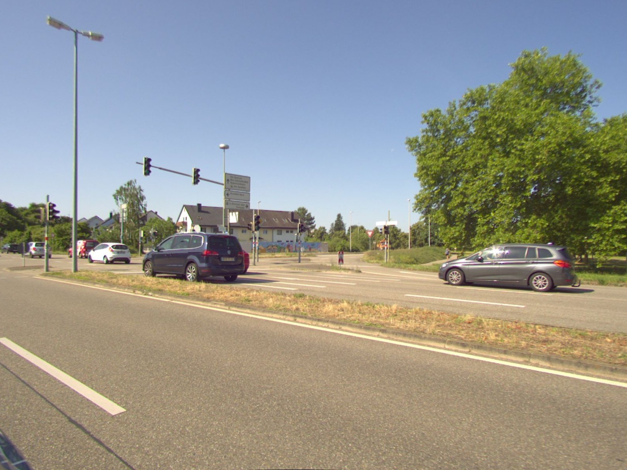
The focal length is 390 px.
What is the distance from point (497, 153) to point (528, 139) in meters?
2.19

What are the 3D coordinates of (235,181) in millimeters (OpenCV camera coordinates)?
(-6118, -4053, 30226)

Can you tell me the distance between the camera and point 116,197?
6897cm

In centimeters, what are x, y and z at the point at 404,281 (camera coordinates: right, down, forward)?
(375, 189, 1639)

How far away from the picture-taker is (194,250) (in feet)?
42.9

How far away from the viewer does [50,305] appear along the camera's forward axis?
889 centimetres

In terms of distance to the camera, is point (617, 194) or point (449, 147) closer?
point (617, 194)

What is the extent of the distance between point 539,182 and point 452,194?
558 cm

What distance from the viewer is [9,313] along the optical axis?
7.81 m

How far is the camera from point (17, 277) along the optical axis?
52.9 ft

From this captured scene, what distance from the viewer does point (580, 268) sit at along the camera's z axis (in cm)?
1273

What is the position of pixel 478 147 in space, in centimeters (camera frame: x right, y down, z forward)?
(1202, -622, 2915)

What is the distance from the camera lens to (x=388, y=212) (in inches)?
1430

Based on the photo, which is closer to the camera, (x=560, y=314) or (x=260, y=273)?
(x=560, y=314)

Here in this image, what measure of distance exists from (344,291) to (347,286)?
157 centimetres

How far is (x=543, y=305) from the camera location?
374 inches

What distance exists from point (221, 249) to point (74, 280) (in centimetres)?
556

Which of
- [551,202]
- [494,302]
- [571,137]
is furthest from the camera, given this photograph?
[551,202]

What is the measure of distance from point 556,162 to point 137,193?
213 feet

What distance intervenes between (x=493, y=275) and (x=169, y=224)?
2320 inches

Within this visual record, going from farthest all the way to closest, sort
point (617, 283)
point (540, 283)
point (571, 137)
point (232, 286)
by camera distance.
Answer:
point (571, 137) → point (617, 283) → point (540, 283) → point (232, 286)

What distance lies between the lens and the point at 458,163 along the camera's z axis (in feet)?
98.6

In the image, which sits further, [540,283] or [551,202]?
[551,202]
